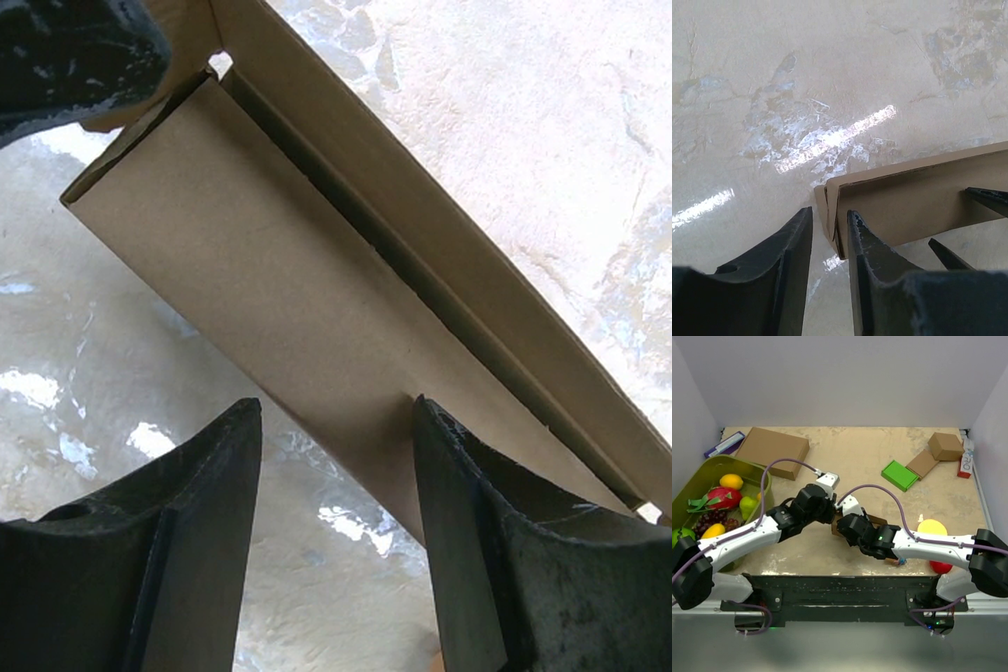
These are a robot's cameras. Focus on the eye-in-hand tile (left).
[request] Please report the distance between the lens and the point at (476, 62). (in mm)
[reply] 246 mm
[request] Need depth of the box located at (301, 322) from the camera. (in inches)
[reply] 5.7 in
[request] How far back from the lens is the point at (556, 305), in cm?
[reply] 25.5 cm
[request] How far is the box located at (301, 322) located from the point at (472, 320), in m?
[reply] 0.044 m
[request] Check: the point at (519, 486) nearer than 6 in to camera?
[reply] Yes
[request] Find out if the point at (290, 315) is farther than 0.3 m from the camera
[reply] No
